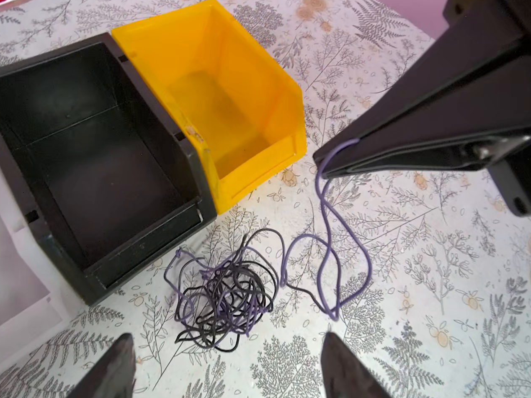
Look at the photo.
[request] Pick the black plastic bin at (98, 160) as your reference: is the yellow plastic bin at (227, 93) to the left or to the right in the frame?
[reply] right
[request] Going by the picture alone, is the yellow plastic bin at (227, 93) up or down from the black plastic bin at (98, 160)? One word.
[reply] up
